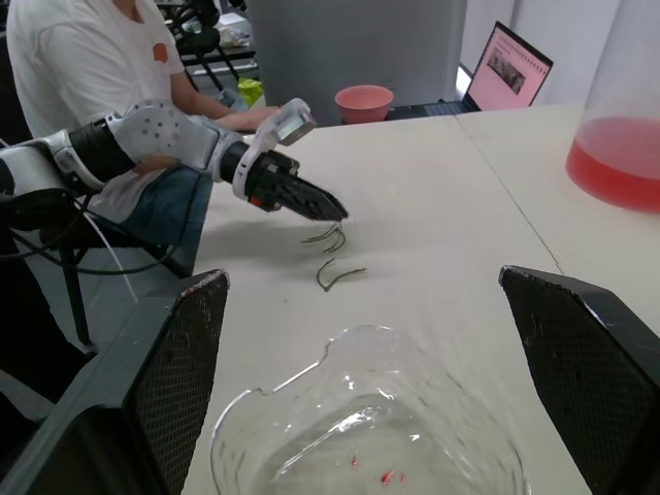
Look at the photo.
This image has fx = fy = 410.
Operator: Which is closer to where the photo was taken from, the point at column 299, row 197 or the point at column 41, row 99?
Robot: The point at column 299, row 197.
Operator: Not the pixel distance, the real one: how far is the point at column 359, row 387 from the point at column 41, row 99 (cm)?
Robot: Approx. 82.3 centimeters.
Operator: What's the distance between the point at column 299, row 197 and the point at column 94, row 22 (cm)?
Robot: Approx. 62.7 centimeters.
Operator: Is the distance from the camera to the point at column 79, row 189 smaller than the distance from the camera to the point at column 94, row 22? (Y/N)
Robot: Y.
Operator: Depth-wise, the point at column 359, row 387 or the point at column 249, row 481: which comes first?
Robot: The point at column 249, row 481.
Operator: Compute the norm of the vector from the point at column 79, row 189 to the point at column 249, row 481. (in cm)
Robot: Approx. 31.7 centimeters.
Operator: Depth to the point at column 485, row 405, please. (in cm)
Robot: Approx. 30.7 centimeters.
